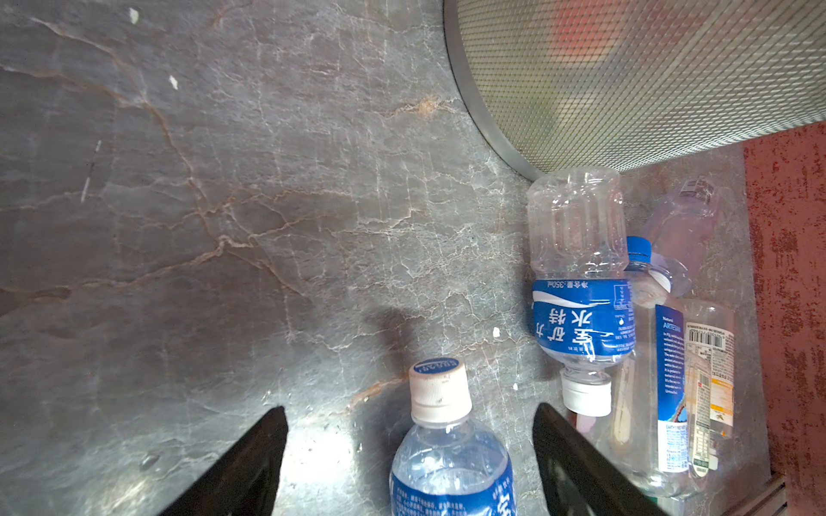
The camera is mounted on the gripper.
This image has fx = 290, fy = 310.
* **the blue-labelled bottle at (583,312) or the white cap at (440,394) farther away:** The blue-labelled bottle
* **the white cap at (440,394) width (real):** 2.8cm
